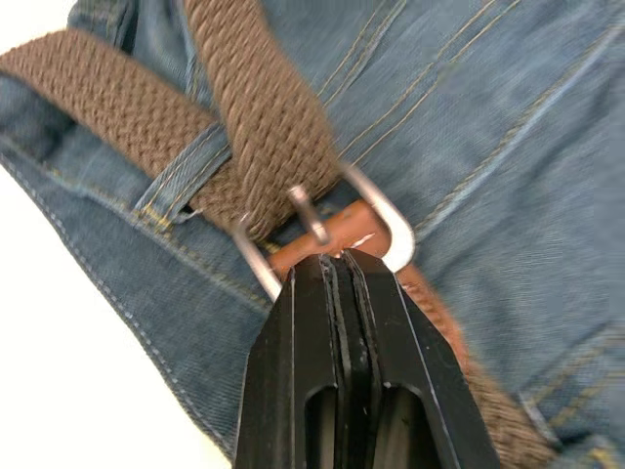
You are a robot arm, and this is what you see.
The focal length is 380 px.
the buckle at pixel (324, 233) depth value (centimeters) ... 10.2
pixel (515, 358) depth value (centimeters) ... 10.3
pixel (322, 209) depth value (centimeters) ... 11.3
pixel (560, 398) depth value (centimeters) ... 9.7
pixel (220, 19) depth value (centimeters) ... 10.5
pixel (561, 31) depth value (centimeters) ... 13.8
